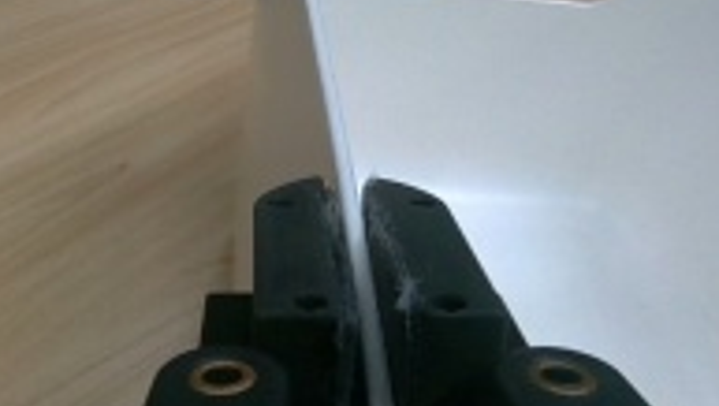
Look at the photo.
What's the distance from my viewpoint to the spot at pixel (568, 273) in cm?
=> 30.4
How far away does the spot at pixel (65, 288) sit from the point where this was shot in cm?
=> 26.2
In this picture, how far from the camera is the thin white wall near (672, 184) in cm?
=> 31.6
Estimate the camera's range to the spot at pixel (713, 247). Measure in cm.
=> 30.2
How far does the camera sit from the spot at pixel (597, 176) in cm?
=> 32.8
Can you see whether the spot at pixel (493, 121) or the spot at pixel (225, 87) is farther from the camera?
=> spot at pixel (225, 87)
